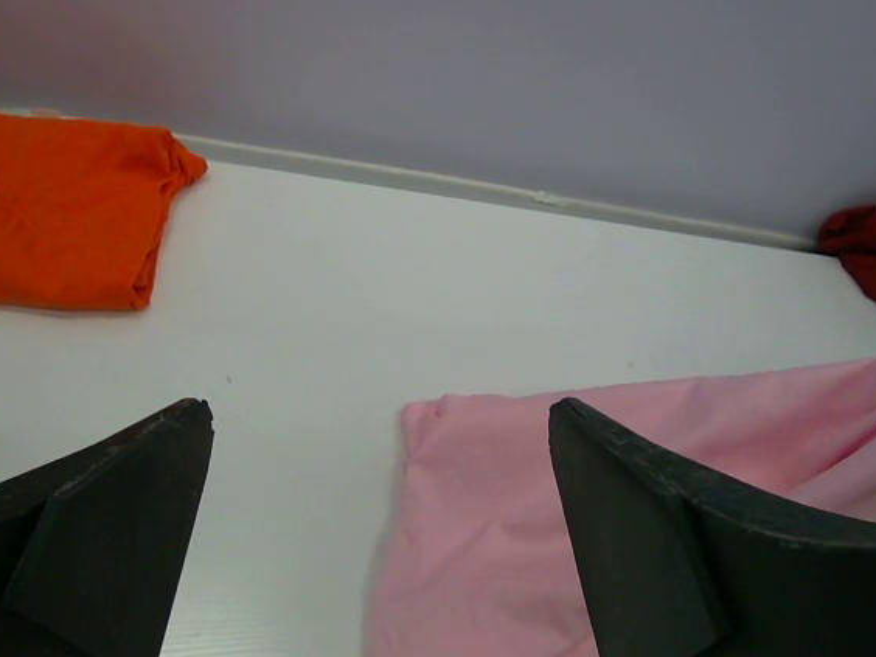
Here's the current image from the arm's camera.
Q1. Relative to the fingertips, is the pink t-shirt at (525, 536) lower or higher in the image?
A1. lower

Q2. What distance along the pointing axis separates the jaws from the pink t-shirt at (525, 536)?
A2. 84 mm

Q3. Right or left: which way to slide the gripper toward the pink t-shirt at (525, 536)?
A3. right

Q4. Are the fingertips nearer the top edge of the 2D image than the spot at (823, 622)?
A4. yes

